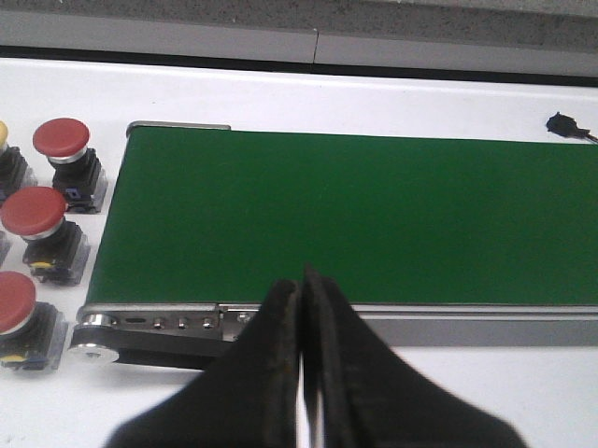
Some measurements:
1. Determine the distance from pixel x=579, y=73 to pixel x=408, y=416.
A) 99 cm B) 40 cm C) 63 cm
C) 63 cm
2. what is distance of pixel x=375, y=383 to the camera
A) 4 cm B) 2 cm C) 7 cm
C) 7 cm
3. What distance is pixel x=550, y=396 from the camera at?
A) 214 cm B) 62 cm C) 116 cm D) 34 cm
D) 34 cm
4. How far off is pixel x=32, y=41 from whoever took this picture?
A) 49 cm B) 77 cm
A) 49 cm
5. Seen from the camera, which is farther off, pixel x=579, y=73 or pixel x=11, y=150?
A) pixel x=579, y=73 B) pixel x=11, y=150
A) pixel x=579, y=73
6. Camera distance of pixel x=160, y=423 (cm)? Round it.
5 cm
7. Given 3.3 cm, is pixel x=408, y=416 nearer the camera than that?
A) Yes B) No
B) No
